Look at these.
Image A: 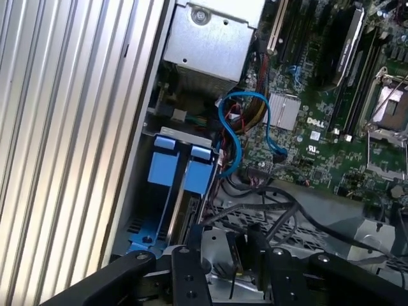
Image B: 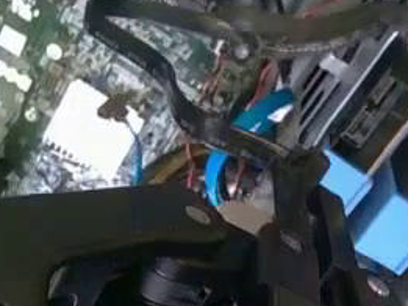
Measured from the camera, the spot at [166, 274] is 11 cm away.
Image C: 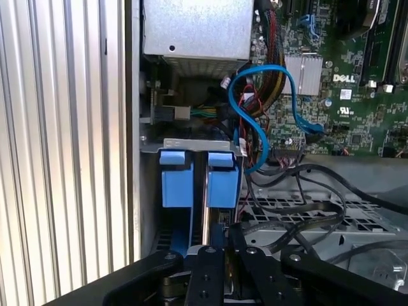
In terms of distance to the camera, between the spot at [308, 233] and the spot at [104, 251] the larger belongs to the spot at [104, 251].
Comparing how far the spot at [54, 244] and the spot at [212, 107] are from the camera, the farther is the spot at [54, 244].
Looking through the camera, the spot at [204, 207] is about 18 cm away.
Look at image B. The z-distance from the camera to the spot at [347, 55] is 25 cm.
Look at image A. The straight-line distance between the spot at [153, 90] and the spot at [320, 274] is 18 cm.
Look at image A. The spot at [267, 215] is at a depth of 37 cm.
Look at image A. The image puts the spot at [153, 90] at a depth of 21 cm.
